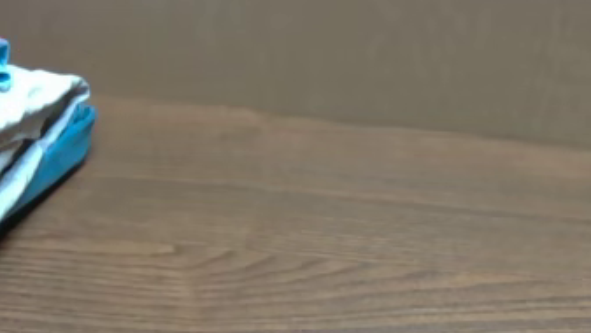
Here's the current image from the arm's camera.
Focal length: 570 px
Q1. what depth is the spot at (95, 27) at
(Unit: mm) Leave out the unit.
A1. 595

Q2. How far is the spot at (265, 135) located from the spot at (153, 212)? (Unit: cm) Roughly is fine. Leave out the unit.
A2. 17

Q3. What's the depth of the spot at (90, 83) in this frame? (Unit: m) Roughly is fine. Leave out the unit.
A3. 0.62

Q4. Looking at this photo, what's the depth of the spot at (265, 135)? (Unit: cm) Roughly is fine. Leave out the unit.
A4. 57

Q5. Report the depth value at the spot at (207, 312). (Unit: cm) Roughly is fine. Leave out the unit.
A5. 34

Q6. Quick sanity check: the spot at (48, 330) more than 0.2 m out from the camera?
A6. yes

